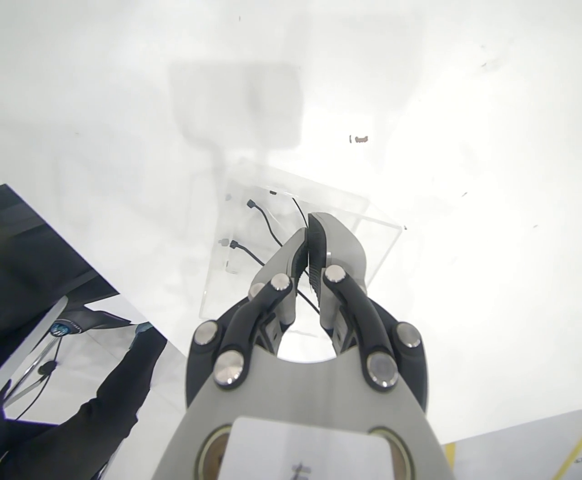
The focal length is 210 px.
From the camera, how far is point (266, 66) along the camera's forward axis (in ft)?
0.35

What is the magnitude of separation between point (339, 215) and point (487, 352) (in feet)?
0.84

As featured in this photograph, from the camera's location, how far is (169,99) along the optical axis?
11.2 centimetres

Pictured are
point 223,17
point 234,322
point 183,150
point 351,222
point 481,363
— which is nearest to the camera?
point 234,322

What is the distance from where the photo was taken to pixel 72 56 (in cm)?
10.0

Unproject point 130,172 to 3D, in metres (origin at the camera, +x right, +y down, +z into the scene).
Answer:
(-0.111, -0.033, 0.126)

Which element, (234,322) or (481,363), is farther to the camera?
(481,363)

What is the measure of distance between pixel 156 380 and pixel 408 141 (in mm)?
1764

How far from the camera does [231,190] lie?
136 millimetres

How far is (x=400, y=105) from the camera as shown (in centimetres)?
12.1

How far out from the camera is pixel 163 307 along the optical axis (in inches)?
6.92

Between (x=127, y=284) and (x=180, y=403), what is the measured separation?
177.5cm

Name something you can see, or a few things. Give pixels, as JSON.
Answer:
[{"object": "clear plastic block", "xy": [363, 226]}]

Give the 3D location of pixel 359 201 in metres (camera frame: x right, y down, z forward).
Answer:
(0.037, -0.016, 0.145)

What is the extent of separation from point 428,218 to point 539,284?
14.8 cm

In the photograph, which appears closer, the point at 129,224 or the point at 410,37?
the point at 410,37

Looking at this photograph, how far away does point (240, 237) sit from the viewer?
0.15m

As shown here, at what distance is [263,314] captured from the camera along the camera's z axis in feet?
0.25
